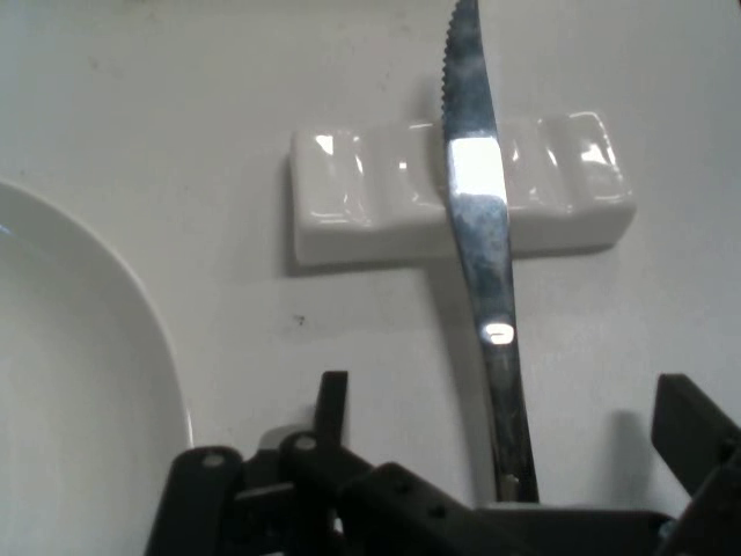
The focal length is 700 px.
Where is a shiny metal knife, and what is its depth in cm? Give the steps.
Position in the image: (477, 194)
Endpoints: (459, 254), (509, 249)
Apparent span = sqrt((509 - 459)^2 + (254 - 249)^2) = 50 px
Actual span: about 1.5 cm
Distance from the camera = focal length * actual span / apparent span = 700 * 1.5 / 50 = 21.0 cm
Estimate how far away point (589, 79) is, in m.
0.258
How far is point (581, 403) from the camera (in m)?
0.212
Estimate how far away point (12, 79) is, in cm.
24.4
